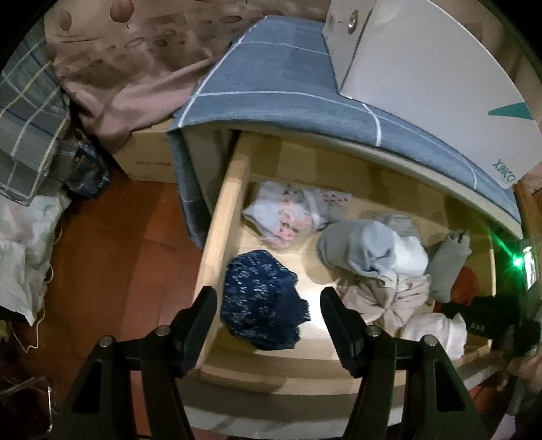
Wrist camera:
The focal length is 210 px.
Q: Distance from camera: which is greater, the surface at (370, 117) or the surface at (153, 291)? Reply in plain English.
A: Of the pair the surface at (370, 117) and the surface at (153, 291), the one farther out is the surface at (153, 291).
Q: Measure the straight-line distance from the surface at (254, 265) to the surface at (370, 117). Reply in plain English.
A: The vector from the surface at (254, 265) to the surface at (370, 117) has a length of 16.4 cm.
Q: How far does the surface at (271, 365) lie from the point of view of this shot? Reply in plain English.
A: The camera sees the surface at (271, 365) at a depth of 16.8 cm.
